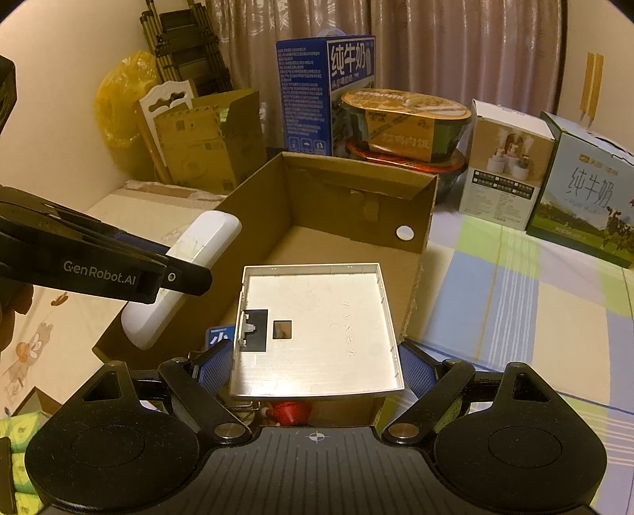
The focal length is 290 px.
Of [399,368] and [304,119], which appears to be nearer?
[399,368]

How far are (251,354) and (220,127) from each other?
3.383 feet

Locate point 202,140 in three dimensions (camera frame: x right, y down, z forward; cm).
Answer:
(-43.9, -51.7, 100.6)

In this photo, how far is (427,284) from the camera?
37.2 cm

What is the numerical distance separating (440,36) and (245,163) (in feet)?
3.486

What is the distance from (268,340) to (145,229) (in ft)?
3.559

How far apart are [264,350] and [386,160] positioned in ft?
1.255

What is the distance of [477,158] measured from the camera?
38.5cm

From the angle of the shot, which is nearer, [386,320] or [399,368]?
[399,368]

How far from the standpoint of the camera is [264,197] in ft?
1.238

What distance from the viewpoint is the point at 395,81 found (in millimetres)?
1131

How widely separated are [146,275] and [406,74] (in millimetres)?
1420

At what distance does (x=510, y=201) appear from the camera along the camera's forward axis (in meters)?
0.404

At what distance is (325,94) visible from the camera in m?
0.401

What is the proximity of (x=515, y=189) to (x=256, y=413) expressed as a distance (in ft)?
1.581

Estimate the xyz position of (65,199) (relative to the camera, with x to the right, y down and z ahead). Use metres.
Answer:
(-1.233, -0.366, 1.038)

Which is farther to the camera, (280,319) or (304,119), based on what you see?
(304,119)

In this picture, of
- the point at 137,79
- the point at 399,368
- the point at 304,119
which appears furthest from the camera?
the point at 137,79

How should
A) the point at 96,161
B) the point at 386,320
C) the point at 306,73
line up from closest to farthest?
the point at 386,320
the point at 306,73
the point at 96,161

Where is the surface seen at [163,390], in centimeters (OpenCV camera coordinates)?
(-4.9, 3.8, 8.1)

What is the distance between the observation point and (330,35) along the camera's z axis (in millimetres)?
390

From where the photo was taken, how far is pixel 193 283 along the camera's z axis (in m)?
0.165

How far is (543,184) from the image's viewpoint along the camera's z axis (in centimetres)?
35.0
